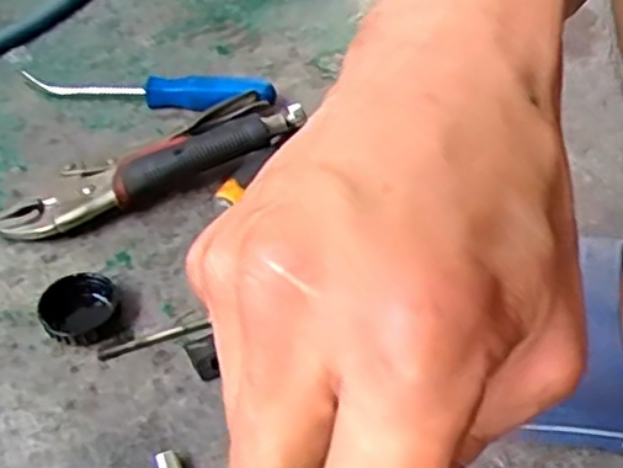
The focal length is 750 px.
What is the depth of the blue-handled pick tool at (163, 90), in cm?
59.2
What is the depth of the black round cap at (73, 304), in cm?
45.1
